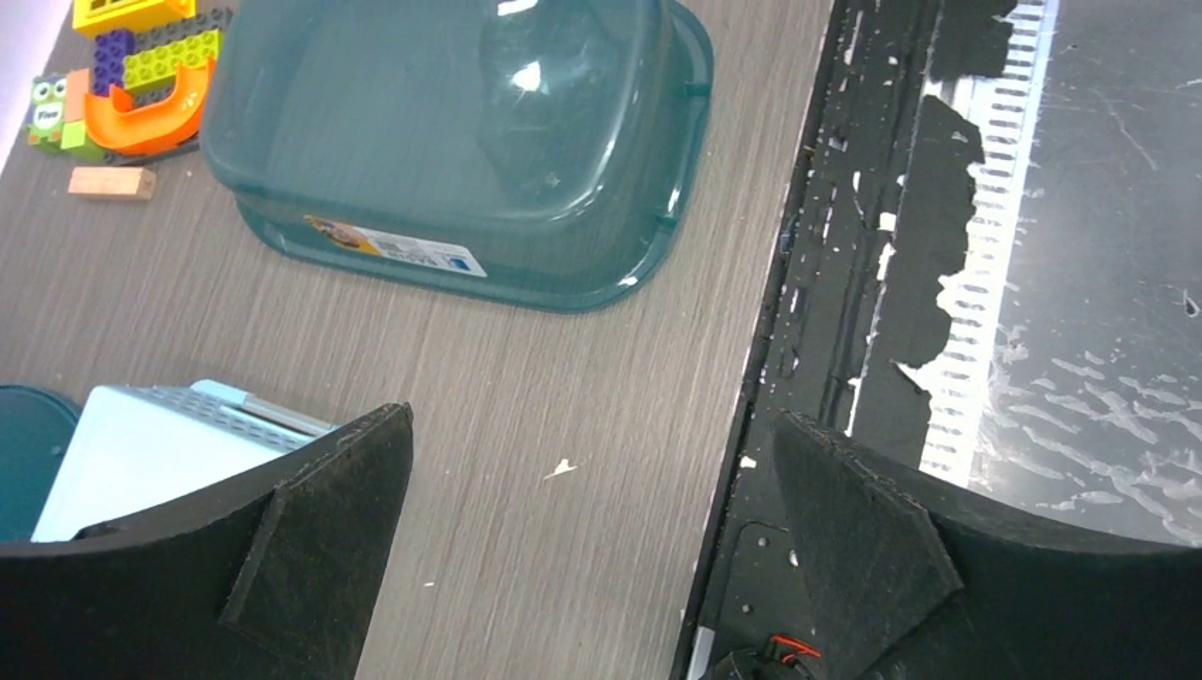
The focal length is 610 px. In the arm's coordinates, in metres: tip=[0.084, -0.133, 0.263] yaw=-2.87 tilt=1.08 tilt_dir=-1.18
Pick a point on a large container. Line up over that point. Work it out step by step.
Large container: at (452, 140)
Spot straight below the gripper: (682, 448)
Offset right in the image ≈ -0.126 m
Offset up in the image ≈ 0.182 m
Image right, in the arm's axes = (cos(yaw), sin(yaw)) = (cos(-2.87), sin(-2.87)) = (-0.963, -0.268)
Image up, in the arm's axes = (-sin(yaw), cos(yaw)) = (0.268, -0.963)
Move = offset right · image right + offset up · image up = -0.126 · (-0.963, -0.268) + 0.182 · (0.268, -0.963) = (0.170, -0.141) m
Goal = tip + move = (0.084, -0.133) + (0.170, -0.141) = (0.254, -0.274) m
Length of the move = √(0.170² + (-0.141)²) = 0.221 m
Lined up to begin with (within 0.02 m)? 0.221 ≥ 0.02, so no
